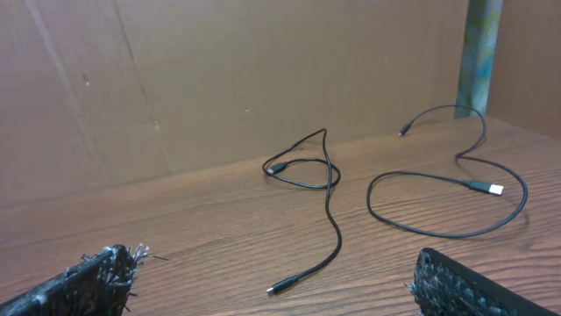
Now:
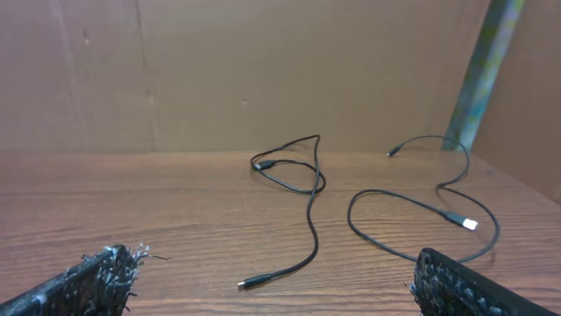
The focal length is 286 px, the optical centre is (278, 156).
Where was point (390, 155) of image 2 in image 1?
[402, 134]
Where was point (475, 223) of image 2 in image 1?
[501, 187]
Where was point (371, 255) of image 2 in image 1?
[396, 239]
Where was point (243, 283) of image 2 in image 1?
[271, 288]
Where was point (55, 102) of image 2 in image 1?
[70, 146]
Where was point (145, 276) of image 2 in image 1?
[179, 297]
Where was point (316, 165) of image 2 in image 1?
[326, 159]
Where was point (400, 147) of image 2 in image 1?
[410, 124]
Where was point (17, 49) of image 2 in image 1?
[27, 105]
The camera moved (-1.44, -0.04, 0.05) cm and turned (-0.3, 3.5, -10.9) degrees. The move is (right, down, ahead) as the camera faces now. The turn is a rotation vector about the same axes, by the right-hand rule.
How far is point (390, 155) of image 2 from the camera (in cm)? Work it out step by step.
In image 1: (402, 134)
Lens distortion: small
Without the rotation = (402, 134) rotated by (0.3, -3.5, 10.9) degrees = (384, 155)
Parallax in x = 384 - 390 = -6 px, too small to triangulate
Depth ≈ 64.0 cm
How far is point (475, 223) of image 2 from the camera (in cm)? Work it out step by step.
In image 1: (501, 187)
Lens distortion: small
Without the rotation = (501, 187) rotated by (0.3, -3.5, 10.9) degrees = (465, 222)
Parallax in x = 465 - 475 = -10 px
Pixels from centre = 465 - 278 = 187 px
Depth = (focal length · move right - pixels from centre · move ahead) / parallax = (286 · (-1.44) - 187 · 0.05) / (-10) = (-411.84 - 9.35) / (-10) = -421.19 / (-10) = 42.1 cm
